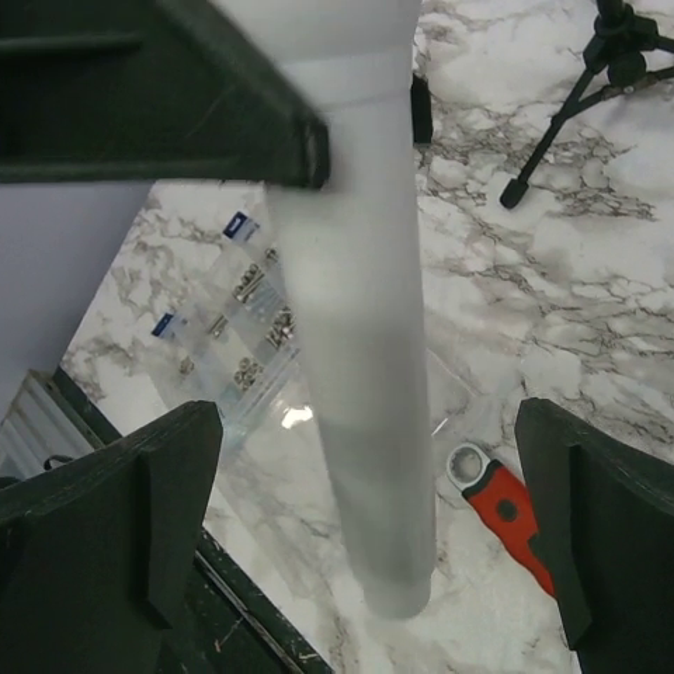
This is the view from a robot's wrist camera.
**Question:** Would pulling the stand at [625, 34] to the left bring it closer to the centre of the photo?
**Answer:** yes

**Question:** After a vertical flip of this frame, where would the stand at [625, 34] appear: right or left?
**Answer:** right

